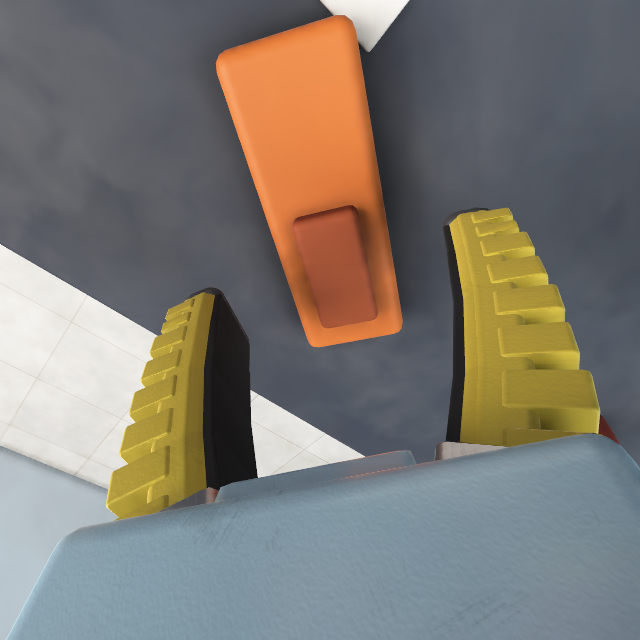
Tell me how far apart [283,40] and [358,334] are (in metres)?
0.11

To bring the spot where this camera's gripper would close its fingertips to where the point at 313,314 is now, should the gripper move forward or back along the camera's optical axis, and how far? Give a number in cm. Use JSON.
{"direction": "forward", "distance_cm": 3.3}

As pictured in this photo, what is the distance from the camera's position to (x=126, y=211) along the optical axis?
0.17 metres

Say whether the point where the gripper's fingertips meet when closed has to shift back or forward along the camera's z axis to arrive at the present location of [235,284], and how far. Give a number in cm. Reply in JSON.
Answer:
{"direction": "forward", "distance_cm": 4.6}

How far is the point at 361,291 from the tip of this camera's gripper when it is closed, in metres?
0.02

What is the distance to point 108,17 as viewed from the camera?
0.13 m

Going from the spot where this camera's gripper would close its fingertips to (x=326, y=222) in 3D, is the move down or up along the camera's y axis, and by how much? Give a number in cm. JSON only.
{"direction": "up", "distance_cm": 2.5}

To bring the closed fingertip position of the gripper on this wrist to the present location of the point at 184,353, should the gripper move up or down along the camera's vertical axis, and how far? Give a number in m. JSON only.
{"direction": "down", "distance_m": 0.019}

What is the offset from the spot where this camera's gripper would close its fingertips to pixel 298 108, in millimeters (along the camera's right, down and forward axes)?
(-13, -58, -13)

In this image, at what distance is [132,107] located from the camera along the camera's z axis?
144mm

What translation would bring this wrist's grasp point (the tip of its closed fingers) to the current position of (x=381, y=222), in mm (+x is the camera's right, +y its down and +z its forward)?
(17, -27, 9)

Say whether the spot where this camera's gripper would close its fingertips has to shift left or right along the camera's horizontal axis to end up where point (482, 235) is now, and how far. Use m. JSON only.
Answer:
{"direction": "right", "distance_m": 0.039}

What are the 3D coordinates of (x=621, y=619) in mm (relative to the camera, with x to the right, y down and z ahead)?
(25, 25, 33)

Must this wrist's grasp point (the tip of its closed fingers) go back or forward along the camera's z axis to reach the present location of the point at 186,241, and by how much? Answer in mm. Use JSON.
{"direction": "forward", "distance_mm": 34}

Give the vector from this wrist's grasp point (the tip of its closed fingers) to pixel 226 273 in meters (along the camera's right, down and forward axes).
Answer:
(-0.049, -0.011, 0.043)

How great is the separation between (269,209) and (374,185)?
0.04 meters

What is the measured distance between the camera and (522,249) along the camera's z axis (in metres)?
0.10

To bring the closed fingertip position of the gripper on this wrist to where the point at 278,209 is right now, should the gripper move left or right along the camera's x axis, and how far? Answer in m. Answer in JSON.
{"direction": "left", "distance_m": 0.021}

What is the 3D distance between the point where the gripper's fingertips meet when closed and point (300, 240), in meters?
0.02
